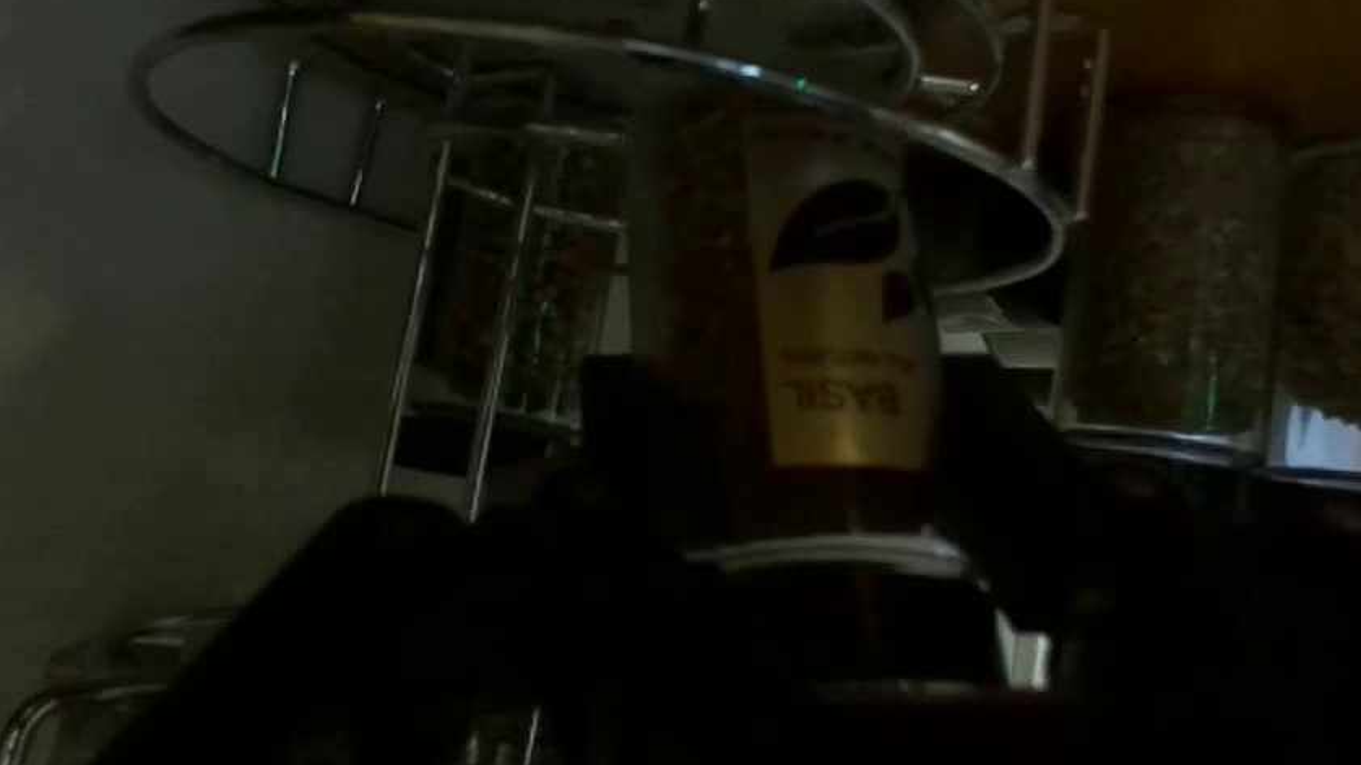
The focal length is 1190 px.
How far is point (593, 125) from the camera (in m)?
0.267
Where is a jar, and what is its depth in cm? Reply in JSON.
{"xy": [775, 298], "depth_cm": 15.0}
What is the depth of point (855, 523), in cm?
13.9
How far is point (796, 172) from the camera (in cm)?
15.5
